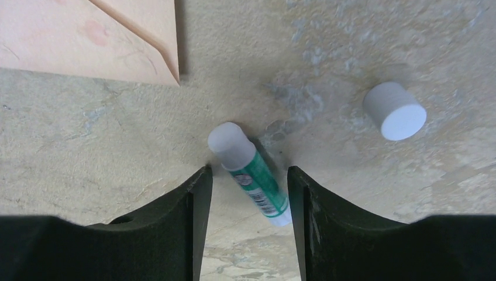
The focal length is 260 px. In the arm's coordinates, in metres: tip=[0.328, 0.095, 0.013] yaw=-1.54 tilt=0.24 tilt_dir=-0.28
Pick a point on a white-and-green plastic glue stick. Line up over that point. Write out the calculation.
White-and-green plastic glue stick: at (252, 177)
Where the gripper would land: (249, 188)
Error right in the image ~ 0.001 m
Error up in the image ~ 0.017 m
Image right, in the arm's axes = (cos(yaw), sin(yaw)) = (cos(-1.54), sin(-1.54)) = (0.031, -1.000)
Image up, in the arm's axes = (-sin(yaw), cos(yaw)) = (1.000, 0.031)
Move = error right * image right + error up * image up = 0.001 * (0.031, -1.000) + 0.017 * (1.000, 0.031) = (0.017, 0.000) m
New position = tip + move = (0.328, 0.095) + (0.017, 0.000) = (0.345, 0.095) m
Distance to move = sqrt(0.017**2 + 0.000**2) = 0.017 m
Lined up already (within 0.02 m)? 0.017 < 0.02, so yes
